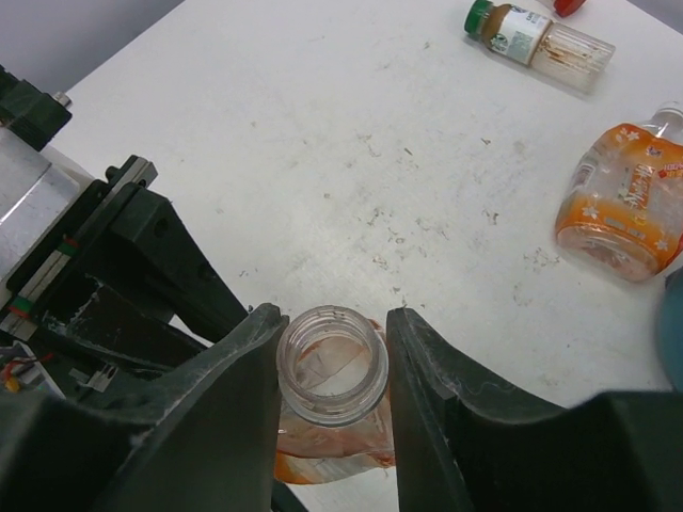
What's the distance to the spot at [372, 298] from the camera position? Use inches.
Estimated at 19.6 inches.
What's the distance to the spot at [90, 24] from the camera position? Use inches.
Estimated at 24.1 inches.
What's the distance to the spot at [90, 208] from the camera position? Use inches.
Estimated at 6.6 inches.
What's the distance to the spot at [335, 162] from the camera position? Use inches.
Estimated at 21.7 inches.
